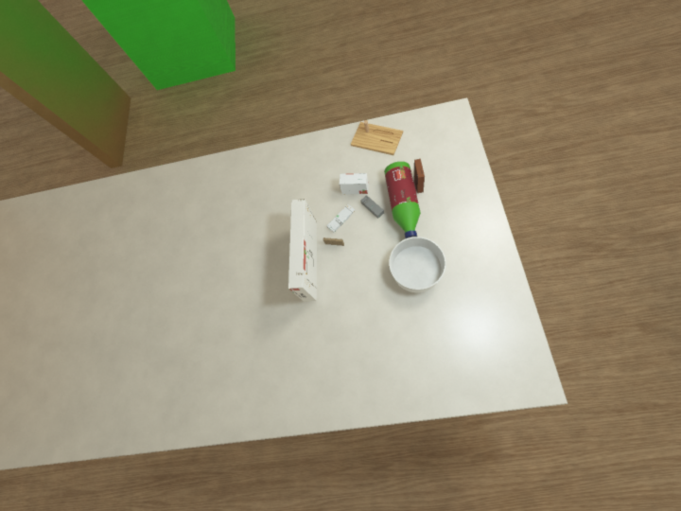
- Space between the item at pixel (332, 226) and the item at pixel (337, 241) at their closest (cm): 3
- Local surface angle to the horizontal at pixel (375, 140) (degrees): 3
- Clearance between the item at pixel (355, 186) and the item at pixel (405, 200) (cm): 5
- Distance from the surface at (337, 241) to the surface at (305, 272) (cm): 14
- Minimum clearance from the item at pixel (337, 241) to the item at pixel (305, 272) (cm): 2
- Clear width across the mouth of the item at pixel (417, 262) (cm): 12
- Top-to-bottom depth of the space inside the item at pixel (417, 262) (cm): 4
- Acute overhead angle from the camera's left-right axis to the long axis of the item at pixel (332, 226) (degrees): 46
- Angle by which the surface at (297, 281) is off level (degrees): 2
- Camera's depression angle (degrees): 67
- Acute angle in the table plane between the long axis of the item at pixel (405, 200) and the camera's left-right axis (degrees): 83
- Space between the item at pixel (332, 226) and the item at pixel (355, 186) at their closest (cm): 3
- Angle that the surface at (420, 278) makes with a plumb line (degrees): 90
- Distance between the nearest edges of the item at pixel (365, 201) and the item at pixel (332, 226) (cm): 3
